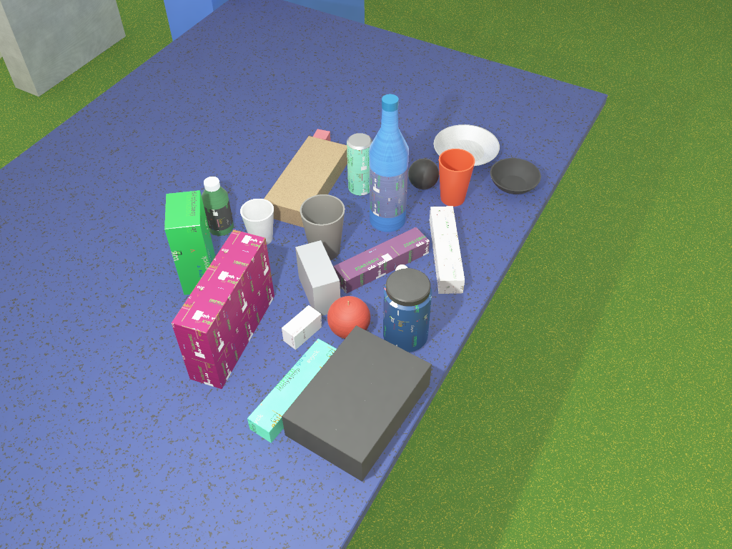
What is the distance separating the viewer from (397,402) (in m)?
1.19

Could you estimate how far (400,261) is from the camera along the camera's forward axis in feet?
4.77

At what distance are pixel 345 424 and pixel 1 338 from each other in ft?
2.21

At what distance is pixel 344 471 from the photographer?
3.867 feet

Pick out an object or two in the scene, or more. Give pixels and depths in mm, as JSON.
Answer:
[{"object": "box", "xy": [302, 327], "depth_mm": 1319}]

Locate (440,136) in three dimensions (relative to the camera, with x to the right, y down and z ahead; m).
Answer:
(0.172, -0.319, 1.709)

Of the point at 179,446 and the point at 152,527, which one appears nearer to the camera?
the point at 152,527

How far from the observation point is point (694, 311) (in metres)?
2.44

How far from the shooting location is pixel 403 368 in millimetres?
1233

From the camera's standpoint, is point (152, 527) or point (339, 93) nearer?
point (152, 527)

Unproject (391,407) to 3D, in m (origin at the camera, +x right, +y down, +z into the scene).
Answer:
(0.041, 0.213, 1.183)

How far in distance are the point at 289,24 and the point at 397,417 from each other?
4.297ft

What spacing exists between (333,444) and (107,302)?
1.840 ft

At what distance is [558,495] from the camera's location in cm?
202.4

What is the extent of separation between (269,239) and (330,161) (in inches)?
9.27

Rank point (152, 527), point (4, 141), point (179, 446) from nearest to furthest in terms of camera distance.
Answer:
point (152, 527) < point (179, 446) < point (4, 141)

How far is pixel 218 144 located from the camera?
5.655ft

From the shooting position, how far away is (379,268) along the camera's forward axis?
142.9 centimetres
